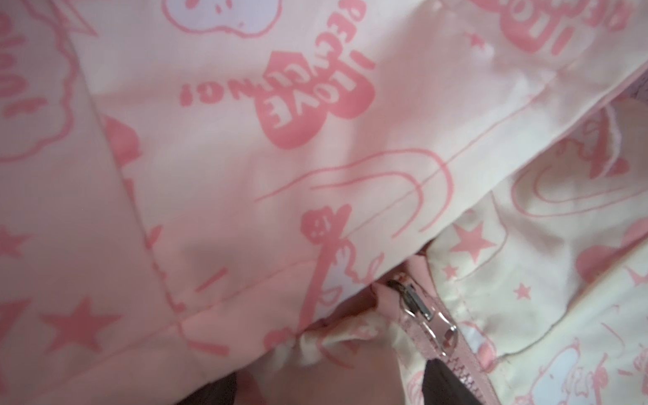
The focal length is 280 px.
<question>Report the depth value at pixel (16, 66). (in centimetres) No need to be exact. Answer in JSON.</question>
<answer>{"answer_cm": 7}</answer>
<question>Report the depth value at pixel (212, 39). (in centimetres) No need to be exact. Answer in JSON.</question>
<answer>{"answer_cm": 8}</answer>
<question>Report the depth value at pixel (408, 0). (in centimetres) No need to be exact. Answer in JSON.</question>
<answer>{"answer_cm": 9}</answer>
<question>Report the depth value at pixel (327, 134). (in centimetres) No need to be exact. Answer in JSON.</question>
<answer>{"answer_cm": 8}</answer>
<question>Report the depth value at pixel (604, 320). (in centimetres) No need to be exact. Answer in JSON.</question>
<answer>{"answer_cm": 11}</answer>
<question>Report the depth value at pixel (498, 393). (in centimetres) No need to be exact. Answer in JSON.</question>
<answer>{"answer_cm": 10}</answer>
